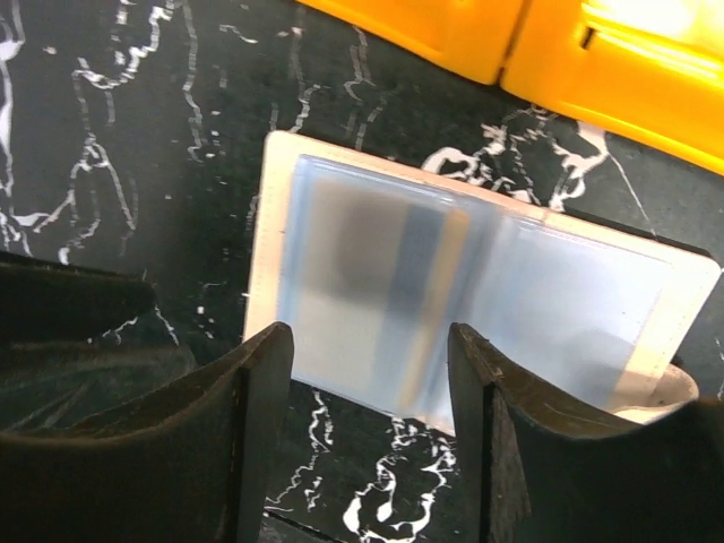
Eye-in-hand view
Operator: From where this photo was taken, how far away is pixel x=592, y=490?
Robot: About 5.1 centimetres.
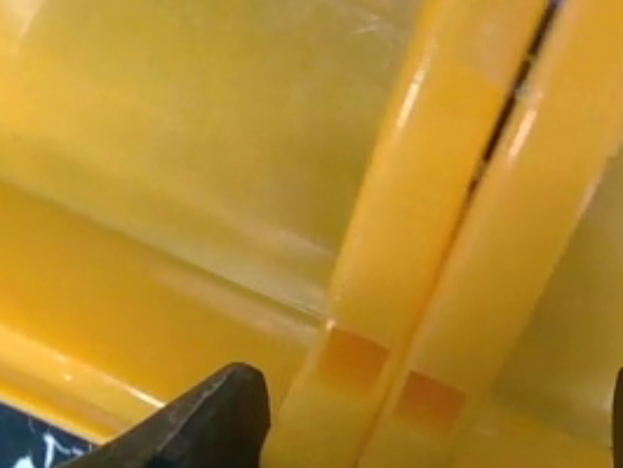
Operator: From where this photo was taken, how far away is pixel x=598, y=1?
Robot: About 11.3 centimetres.
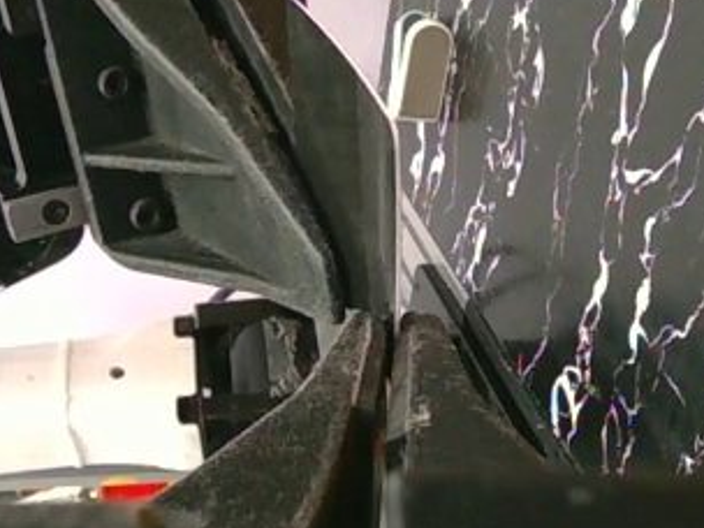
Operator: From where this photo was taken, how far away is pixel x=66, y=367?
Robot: About 49.1 centimetres.
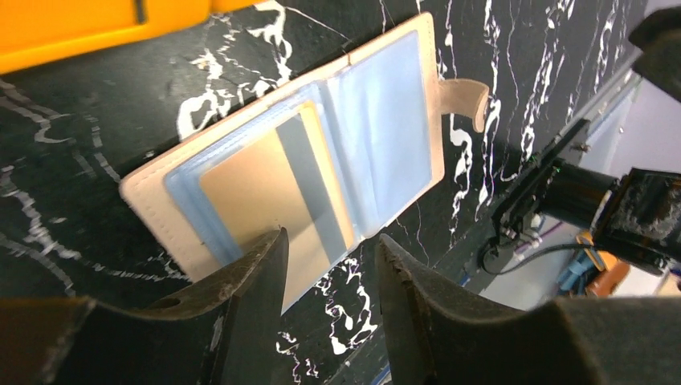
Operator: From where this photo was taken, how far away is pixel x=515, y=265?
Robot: About 44.7 centimetres.
